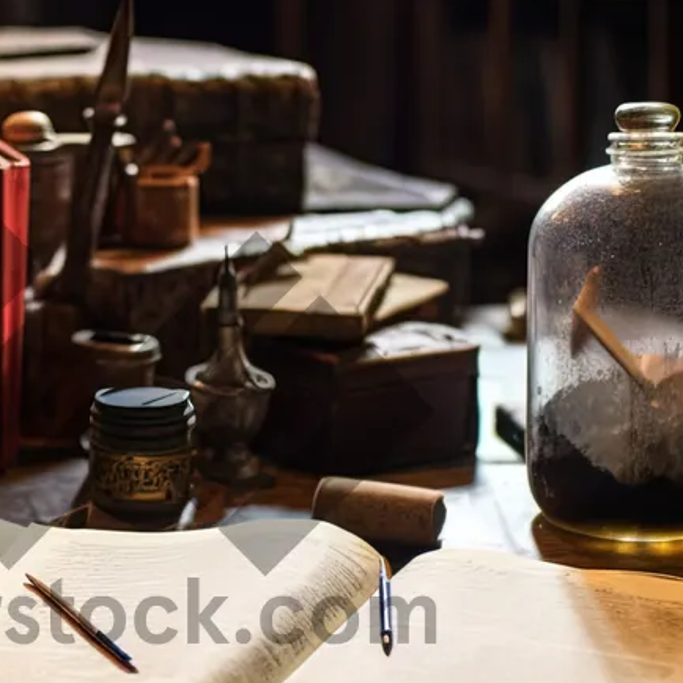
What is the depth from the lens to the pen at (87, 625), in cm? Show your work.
Edges: (25, 575), (137, 673)
Physical size across the view ≈ 10.5 cm
Size in pixels = √((137 - 25)² + (673 - 575)²) = 149 px
Focal length ≈ 1840 px
Distance from the camera = focal length · physical size / size in pixels = 1840 · 10.5 / 149 = 129.7 cm
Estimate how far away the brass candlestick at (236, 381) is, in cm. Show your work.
Edges: (227, 246), (265, 481)
Physical size across the view ≈ 22.5 cm
Size in pixels = √((265 - 227)² + (481 - 246)²) = 238 px
Distance from the camera = focal length · physical size / size in pixels = 1840 · 22.5 / 238 = 173.9 cm
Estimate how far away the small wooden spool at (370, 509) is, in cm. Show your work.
Edges: (311, 503), (444, 522)
Physical size across the view ≈ 11.5 cm
Size in pixels = √((444 - 311)² + (522 - 503)²) = 134 px
Distance from the camera = focal length · physical size / size in pixels = 1840 · 11.5 / 134 = 157.9 cm
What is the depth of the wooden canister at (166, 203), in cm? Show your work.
Edges: (162, 165), (162, 250)
Physical size across the view ≈ 9.8 cm
Size in pixels = 250 - 165 = 85 px
Distance from the camera = focal length · physical size / size in pixels = 1840 · 9.8 / 85 = 212.1 cm
